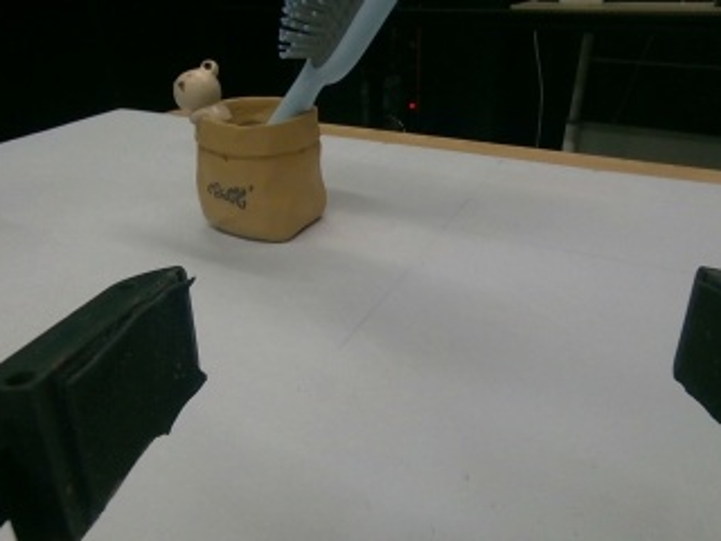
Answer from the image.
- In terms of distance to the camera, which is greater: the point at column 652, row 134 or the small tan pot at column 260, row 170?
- The point at column 652, row 134
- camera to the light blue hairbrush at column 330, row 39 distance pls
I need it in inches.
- 9.9 inches
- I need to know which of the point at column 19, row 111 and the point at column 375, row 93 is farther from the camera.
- The point at column 375, row 93
